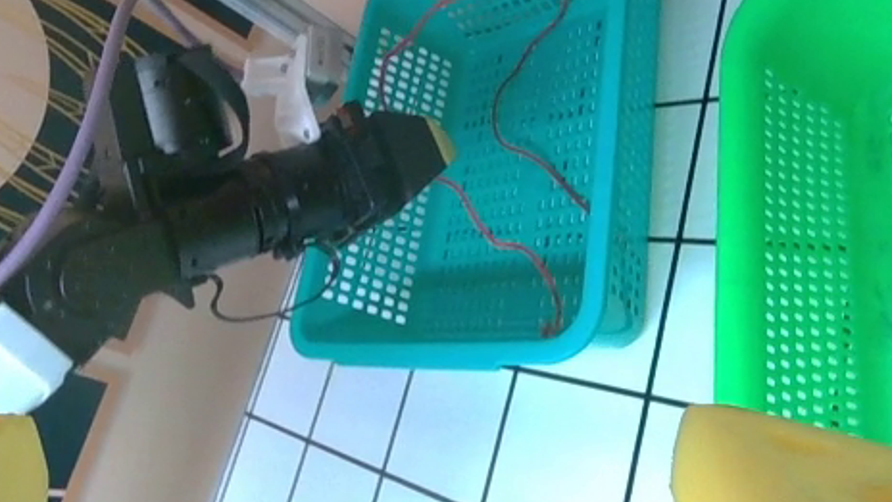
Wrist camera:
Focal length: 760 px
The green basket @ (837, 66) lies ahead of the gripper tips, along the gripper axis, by 12.6 in.
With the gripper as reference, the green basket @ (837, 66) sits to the right.
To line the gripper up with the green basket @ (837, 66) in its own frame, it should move 10.4 in to the right and 2.3 in down.
